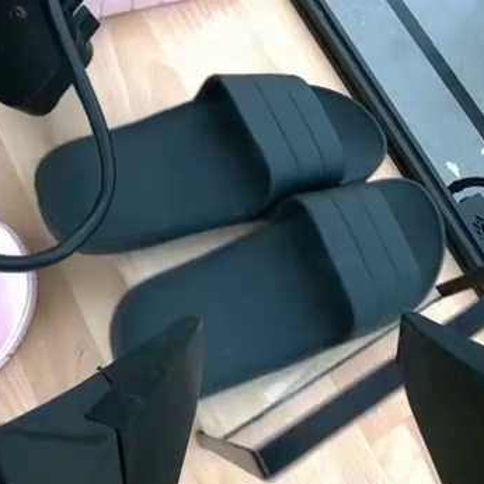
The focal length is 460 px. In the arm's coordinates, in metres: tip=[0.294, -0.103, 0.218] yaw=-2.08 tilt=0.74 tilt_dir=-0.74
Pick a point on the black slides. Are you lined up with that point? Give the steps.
Black slides: at (267, 239)
Spot straight below the gripper: (213, 385)
Error right in the image: about 0.031 m
Error up in the image: about 0.092 m
Image right, in the arm's axes = (cos(yaw), sin(yaw)) = (cos(-2.08), sin(-2.08)) = (-0.487, -0.873)
Image up, in the arm's axes = (-sin(yaw), cos(yaw)) = (0.873, -0.487)
Move = error right * image right + error up * image up = 0.031 * (-0.487, -0.873) + 0.092 * (0.873, -0.487) = (0.065, -0.072) m
New position = tip + move = (0.294, -0.103) + (0.065, -0.072) = (0.359, -0.175) m
Length of the move = sqrt(0.065^2 + (-0.072)^2) = 0.097 m
Lined up (within 0.02 m)? 0.097 >= 0.02, so no
